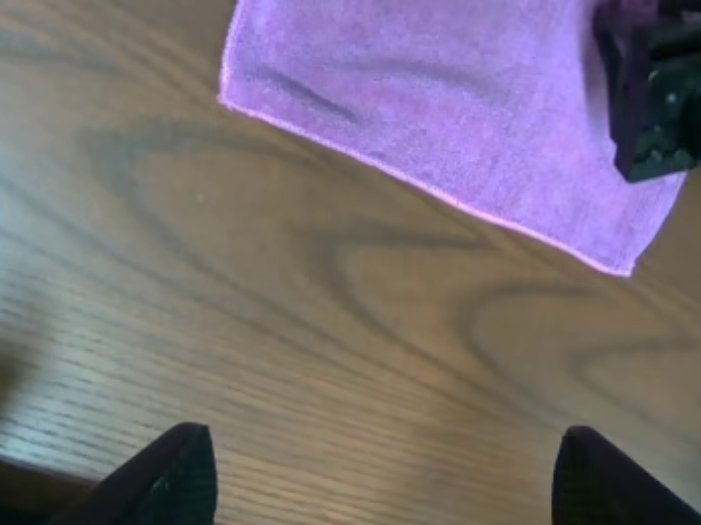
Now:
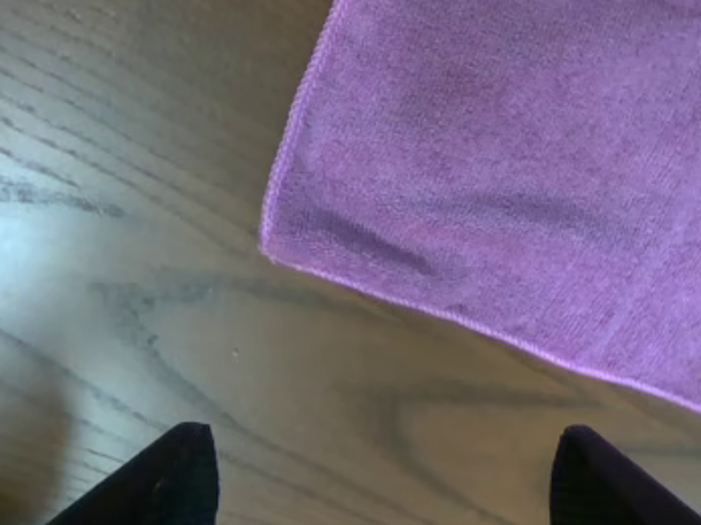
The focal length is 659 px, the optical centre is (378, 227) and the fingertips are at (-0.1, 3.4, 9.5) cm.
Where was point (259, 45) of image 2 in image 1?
out of view
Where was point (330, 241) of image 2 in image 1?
[277, 87]
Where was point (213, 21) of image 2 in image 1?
out of view
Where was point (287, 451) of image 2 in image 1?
[245, 289]
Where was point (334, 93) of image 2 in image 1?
out of view
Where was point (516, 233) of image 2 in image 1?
[420, 88]
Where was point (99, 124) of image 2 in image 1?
out of view
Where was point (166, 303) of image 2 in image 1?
[142, 150]
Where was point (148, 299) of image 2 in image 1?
[126, 147]
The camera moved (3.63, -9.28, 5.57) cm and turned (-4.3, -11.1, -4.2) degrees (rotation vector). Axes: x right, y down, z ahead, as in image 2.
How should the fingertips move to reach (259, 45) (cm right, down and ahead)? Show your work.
In image 1: out of view, so can't triangulate
Estimated depth: about 22.9 cm
Right of the camera = (x - centre x) * depth / focal length = (259 - 378) * 22.9 / 659 = -4.1 cm
Down from the camera = (y - centre y) * depth / focal length = (45 - 227) * 22.9 / 659 = -6.3 cm
Offset = (right, down, depth) - fingertips = (-4.1, -6.3, 22.9) - (-0.1, 3.4, 9.5) = (-4.0, -9.7, 13.4) cm
Between the fingers? no
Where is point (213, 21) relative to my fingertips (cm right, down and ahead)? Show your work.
In image 1: out of view, so can't triangulate
Estimated depth: about 22.4 cm
Right of the camera = (x - centre x) * depth / focal length = (213 - 378) * 22.4 / 659 = -5.6 cm
Down from the camera = (y - centre y) * depth / focal length = (21 - 227) * 22.4 / 659 = -7.0 cm
Offset = (right, down, depth) - fingertips = (-5.6, -7.0, 22.4) - (-0.1, 3.4, 9.5) = (-5.5, -10.4, 12.9) cm
Between the fingers? no
